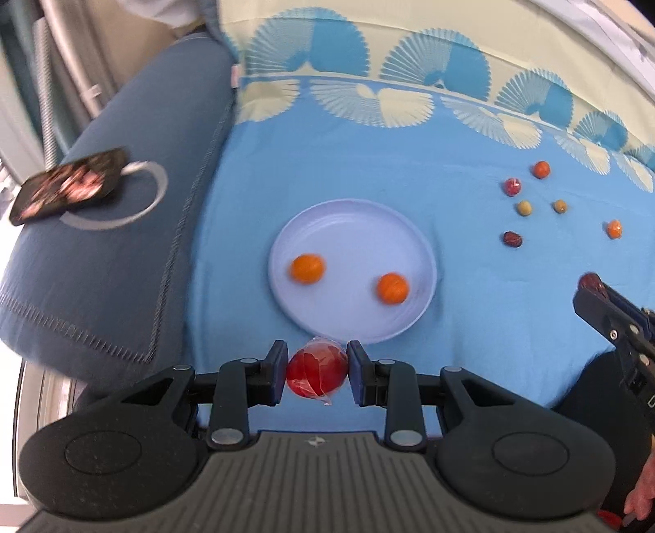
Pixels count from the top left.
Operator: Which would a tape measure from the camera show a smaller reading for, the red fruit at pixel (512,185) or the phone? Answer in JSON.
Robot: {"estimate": "the phone"}
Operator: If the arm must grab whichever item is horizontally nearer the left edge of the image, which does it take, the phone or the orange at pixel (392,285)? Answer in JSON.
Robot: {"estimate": "the phone"}
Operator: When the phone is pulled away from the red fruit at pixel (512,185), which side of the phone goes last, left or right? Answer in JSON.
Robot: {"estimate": "right"}
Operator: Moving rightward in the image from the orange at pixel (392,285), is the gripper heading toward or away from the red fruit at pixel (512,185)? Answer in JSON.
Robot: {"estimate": "toward"}
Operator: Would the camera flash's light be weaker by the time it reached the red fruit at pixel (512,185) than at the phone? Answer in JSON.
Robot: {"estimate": "yes"}
